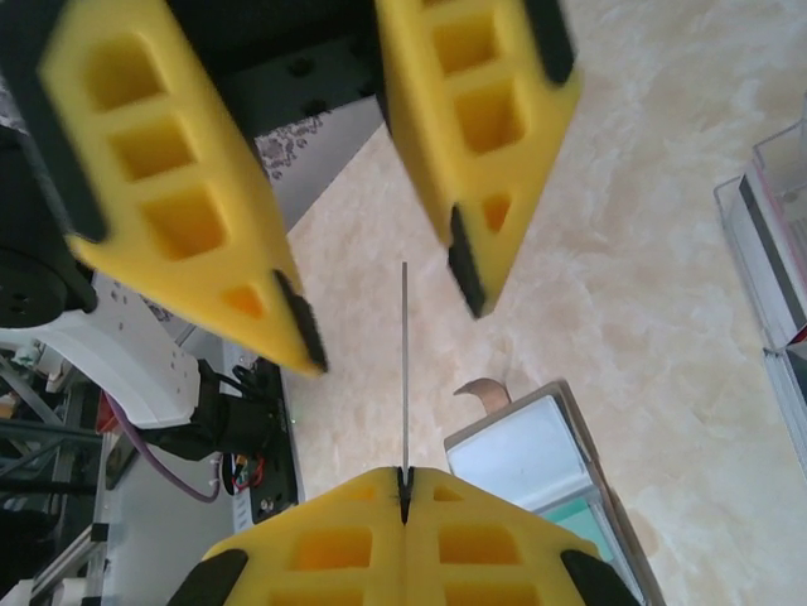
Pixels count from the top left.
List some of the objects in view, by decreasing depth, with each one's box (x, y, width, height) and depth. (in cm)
1. clear plastic box: [715, 177, 86, 171]; 26.2 cm
2. clear plastic box: [753, 95, 54, 110]; 26.1 cm
3. clear plastic box: [764, 343, 43, 133]; 21.8 cm

